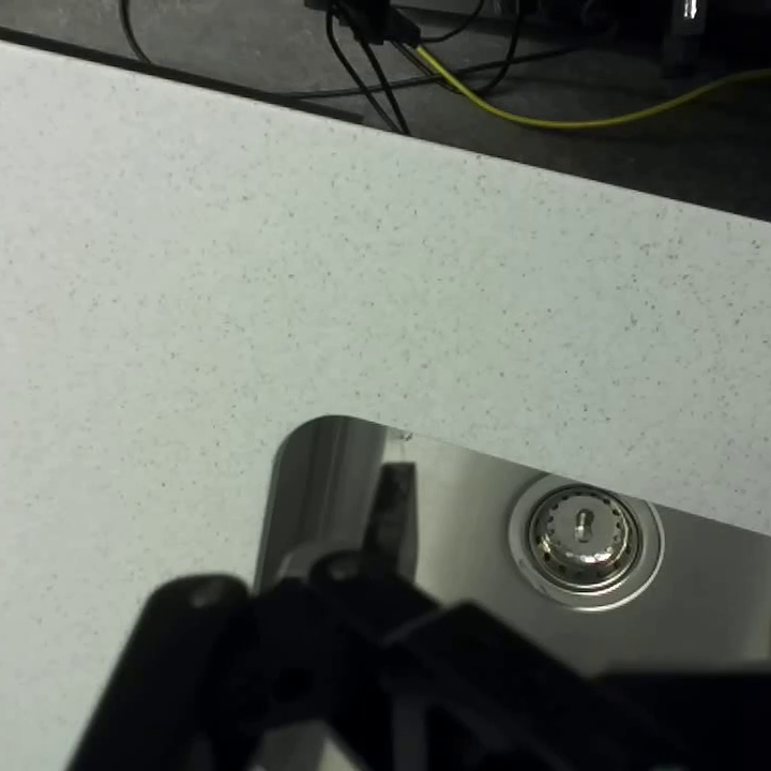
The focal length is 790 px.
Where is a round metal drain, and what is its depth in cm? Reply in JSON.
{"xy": [585, 537], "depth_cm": 61.8}
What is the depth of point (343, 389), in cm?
43.4
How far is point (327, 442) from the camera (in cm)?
55.9
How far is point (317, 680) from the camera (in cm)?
11.6
